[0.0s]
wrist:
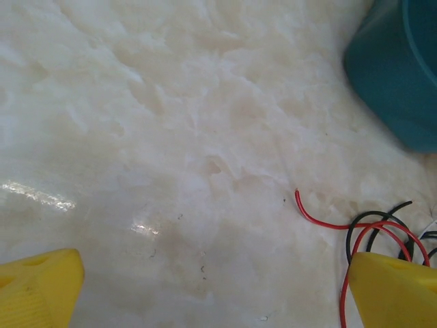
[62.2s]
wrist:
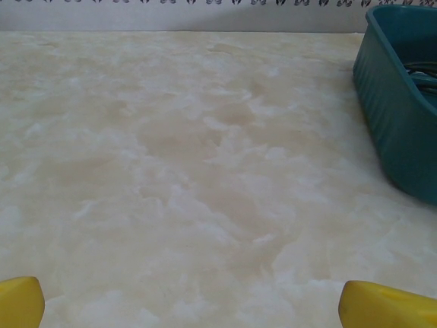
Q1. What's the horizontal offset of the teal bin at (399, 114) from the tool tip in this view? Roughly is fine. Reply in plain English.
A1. Around 15 centimeters to the right.

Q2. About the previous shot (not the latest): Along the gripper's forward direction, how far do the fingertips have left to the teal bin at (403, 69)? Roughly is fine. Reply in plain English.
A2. 14 centimeters along the approach axis.

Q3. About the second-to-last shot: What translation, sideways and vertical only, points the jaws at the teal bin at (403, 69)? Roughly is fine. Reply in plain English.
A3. That's 14 centimeters to the right and 5 centimeters up.

